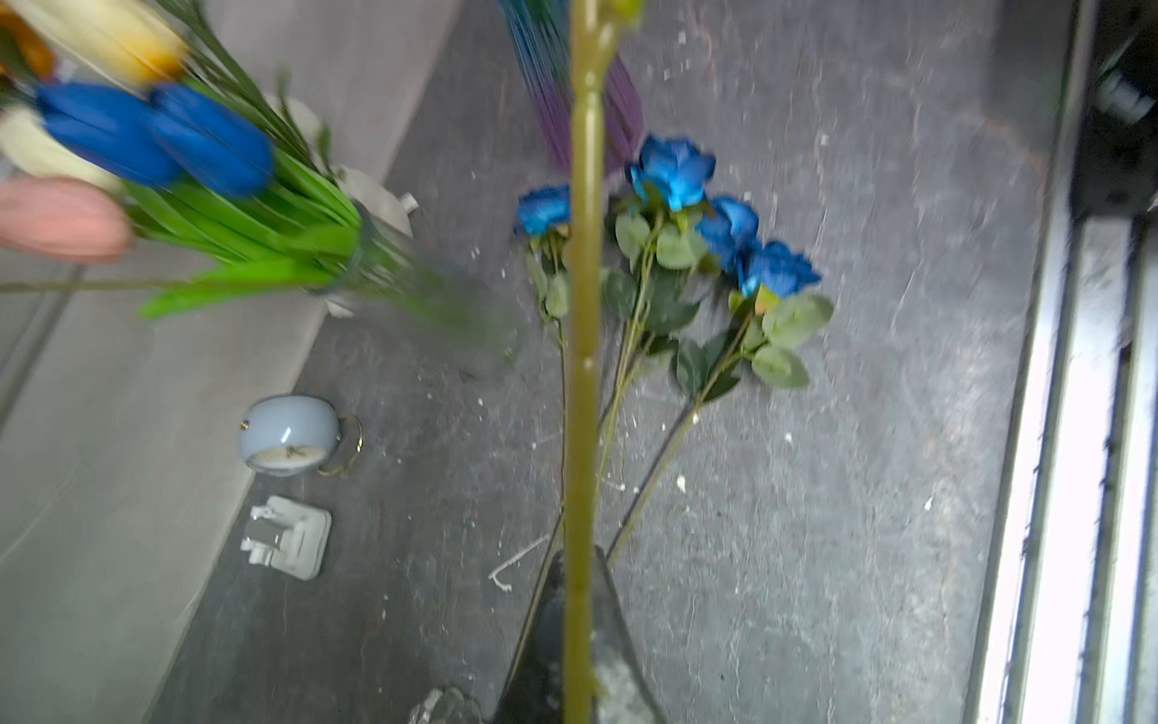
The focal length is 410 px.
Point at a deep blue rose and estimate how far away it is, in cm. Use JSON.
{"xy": [673, 164], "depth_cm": 30.1}
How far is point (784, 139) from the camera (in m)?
0.388
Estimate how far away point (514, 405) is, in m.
0.416
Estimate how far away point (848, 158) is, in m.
0.360
